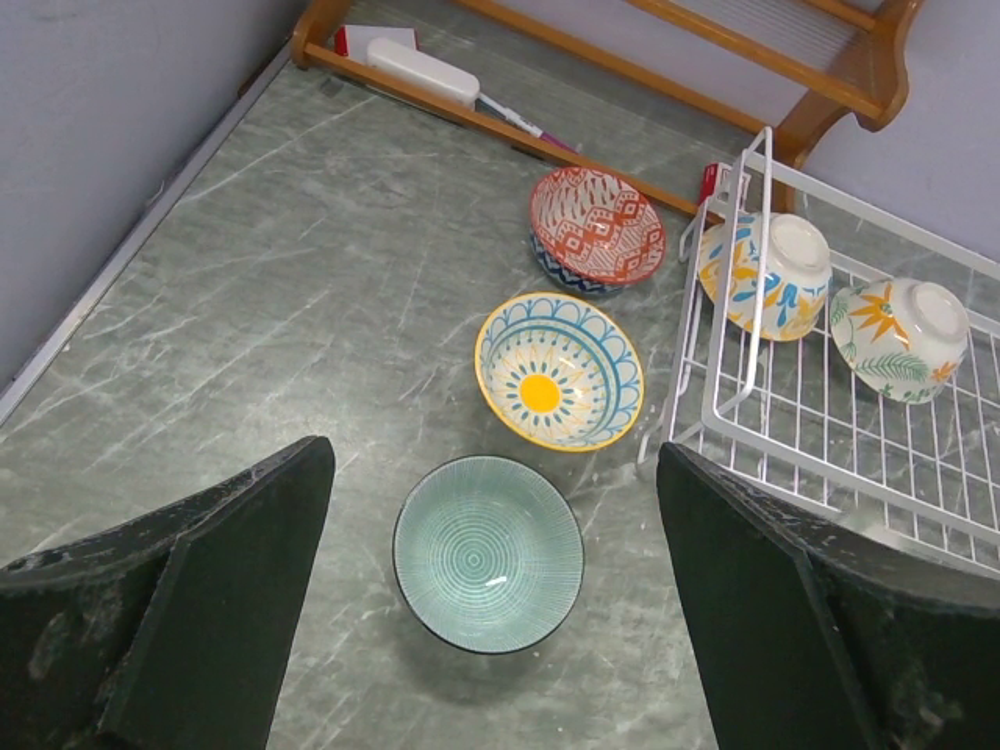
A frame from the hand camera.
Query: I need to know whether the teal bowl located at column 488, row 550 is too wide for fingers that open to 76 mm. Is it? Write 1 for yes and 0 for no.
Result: 1
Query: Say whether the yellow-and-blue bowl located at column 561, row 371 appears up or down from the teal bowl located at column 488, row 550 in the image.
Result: Up.
